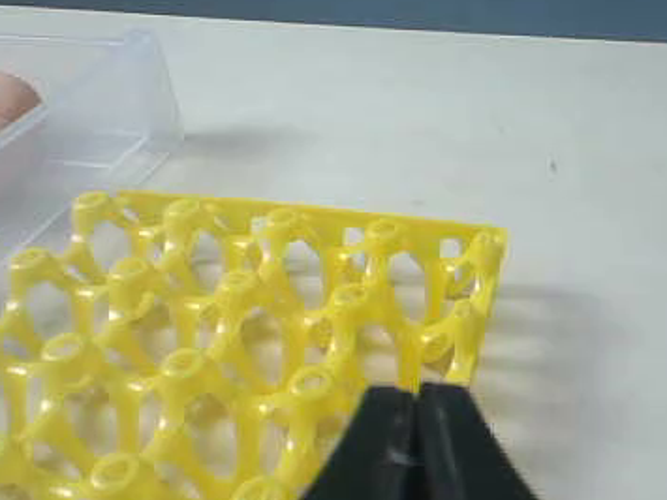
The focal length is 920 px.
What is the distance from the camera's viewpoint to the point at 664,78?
1.579 feet

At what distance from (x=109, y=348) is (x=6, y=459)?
0.207 ft

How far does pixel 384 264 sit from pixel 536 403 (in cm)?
7.7

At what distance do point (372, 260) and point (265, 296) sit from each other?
0.046 metres

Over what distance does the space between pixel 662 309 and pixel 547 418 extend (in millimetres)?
69

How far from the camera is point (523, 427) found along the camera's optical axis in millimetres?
328

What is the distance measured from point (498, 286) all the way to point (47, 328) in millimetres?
191

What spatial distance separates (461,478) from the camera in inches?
3.61

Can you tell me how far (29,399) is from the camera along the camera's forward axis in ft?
1.163

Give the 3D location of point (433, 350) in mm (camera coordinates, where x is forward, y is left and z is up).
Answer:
(341, -37, -37)

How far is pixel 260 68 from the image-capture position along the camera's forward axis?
1.790 ft

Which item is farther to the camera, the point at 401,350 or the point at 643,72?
the point at 643,72

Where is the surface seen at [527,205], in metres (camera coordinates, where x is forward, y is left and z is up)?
(0.412, -0.087, 0.020)

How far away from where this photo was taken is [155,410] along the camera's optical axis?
34.9 centimetres

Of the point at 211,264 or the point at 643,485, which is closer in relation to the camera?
the point at 643,485

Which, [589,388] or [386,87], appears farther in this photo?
[386,87]

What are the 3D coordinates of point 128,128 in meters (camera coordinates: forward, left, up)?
(0.467, 0.100, 0.060)

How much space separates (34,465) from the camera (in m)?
0.339

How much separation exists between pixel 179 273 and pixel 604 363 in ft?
0.583

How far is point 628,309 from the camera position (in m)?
0.357

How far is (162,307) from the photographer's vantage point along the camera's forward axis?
39.1 cm
